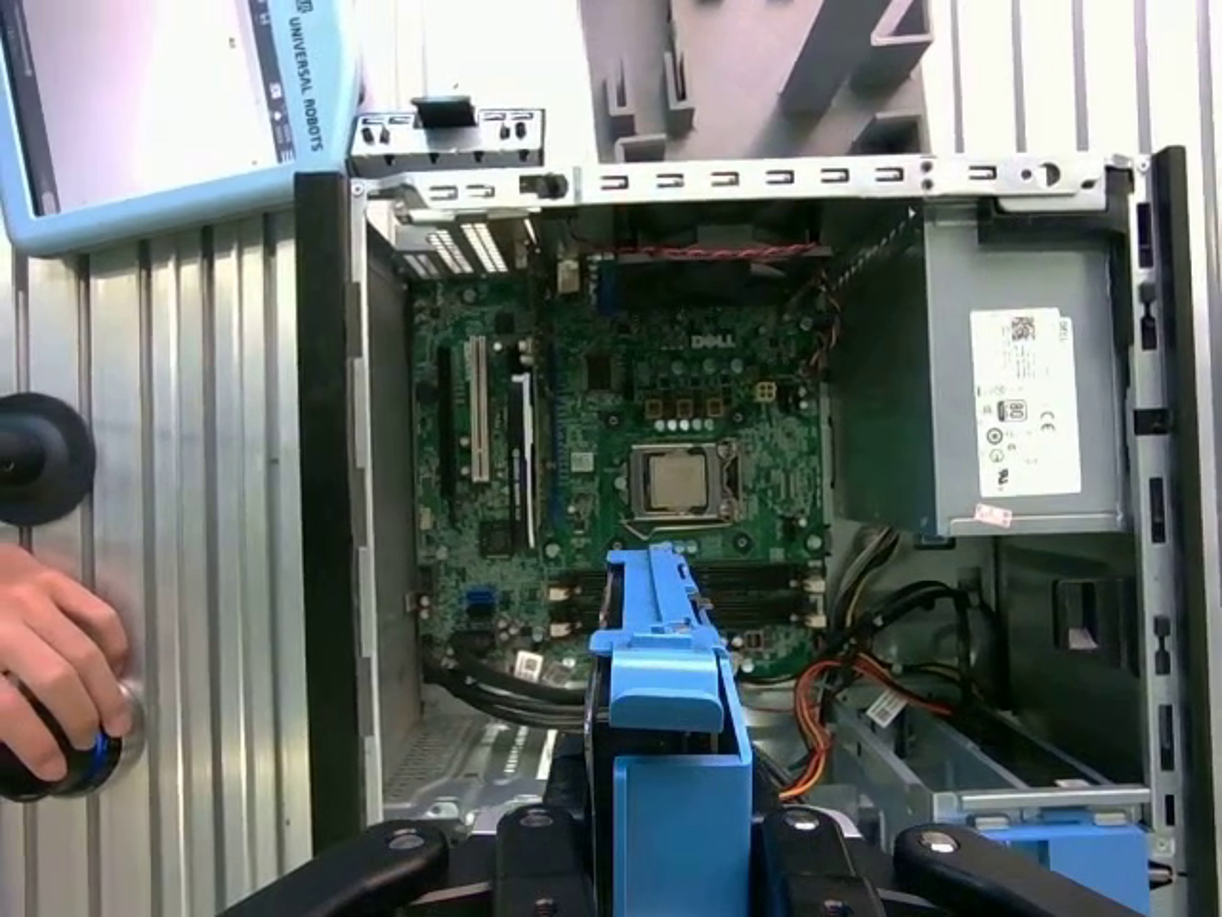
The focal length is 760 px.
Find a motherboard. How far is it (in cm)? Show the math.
Position in the image: (596, 419)
Edges: (416, 476), (821, 465)
Span in the image = sqrt((821 - 416)^2 + (476 - 465)^2) = 405 px
Physical span: about 24.3 cm
Depth = focal length * physical span / span in the image = 760 * 24.3 / 405 = 45.6 cm
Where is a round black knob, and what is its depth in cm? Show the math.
Position in the image: (48, 457)
Edges: (47, 396), (47, 522)
Span in the image = 522 - 396 = 126 px
Physical span: about 7.9 cm
Depth = focal length * physical span / span in the image = 760 * 7.9 / 126 = 47.7 cm
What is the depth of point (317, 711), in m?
0.296
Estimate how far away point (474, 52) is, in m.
0.474
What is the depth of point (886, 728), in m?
0.457
